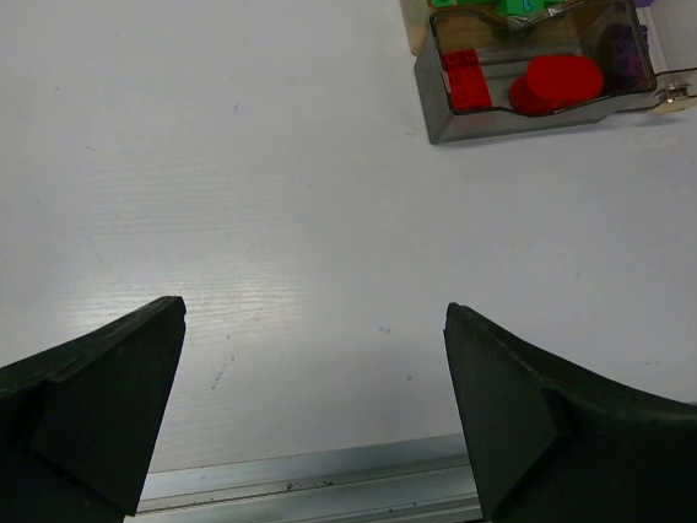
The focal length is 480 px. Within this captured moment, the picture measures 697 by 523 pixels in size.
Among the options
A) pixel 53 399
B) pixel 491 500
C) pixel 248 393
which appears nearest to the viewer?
pixel 53 399

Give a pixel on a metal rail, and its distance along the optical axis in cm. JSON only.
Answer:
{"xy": [307, 491], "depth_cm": 35.0}

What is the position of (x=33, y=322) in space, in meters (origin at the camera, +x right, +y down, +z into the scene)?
(-0.230, 0.044, 0.341)

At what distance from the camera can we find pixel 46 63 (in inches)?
14.57

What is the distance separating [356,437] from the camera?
1.169 ft

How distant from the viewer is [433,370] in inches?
14.59

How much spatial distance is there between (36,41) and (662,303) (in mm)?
550

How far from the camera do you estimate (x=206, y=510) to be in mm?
340

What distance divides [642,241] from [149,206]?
40.1cm

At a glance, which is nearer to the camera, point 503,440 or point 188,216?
point 503,440

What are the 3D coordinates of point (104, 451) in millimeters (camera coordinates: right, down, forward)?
(-51, 39, 98)

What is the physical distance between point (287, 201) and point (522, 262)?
0.194m

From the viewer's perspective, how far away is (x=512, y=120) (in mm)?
371

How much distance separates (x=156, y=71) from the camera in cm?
38.0

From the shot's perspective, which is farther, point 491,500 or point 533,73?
point 533,73

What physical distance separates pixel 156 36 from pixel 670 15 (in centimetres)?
45.5

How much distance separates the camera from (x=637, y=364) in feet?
1.282

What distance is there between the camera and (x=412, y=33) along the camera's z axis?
1.295ft
